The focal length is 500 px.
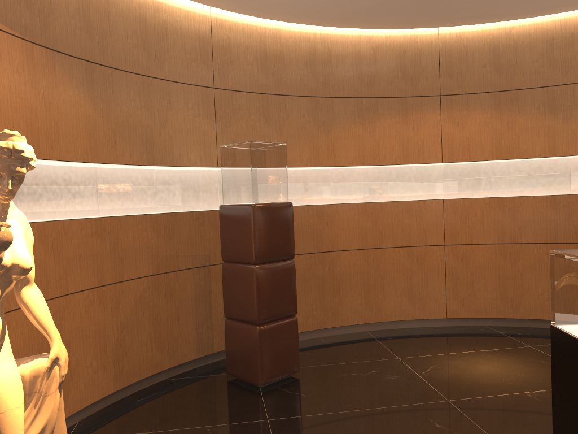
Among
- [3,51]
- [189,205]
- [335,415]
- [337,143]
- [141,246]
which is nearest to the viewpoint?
[3,51]

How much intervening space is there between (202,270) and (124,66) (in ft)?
6.16

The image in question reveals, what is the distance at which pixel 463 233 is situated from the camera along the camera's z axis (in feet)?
18.3

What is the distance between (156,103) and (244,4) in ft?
4.09

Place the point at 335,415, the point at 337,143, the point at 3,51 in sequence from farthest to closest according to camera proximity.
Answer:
the point at 337,143
the point at 335,415
the point at 3,51

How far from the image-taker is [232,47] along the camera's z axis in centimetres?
486

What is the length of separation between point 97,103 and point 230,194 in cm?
124

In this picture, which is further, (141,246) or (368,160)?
(368,160)

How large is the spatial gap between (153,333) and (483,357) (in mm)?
2961

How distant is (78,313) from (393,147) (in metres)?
3.64

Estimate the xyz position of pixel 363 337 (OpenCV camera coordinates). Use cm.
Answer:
(80, 130, 539)

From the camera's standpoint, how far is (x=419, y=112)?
5565mm

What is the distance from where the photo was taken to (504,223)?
217 inches

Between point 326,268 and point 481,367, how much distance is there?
1822mm

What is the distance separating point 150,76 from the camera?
4.22 metres

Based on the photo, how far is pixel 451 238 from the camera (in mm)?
5610

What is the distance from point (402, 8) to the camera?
483 cm

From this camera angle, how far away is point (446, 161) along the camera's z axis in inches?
220

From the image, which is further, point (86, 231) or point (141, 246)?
point (141, 246)

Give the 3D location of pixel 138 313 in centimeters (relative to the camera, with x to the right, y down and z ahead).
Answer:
(-123, 78, 407)

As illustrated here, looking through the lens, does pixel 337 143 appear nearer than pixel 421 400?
No

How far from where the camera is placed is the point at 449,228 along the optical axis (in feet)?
18.4

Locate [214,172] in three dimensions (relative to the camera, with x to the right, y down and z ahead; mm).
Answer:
(-702, -419, 4735)
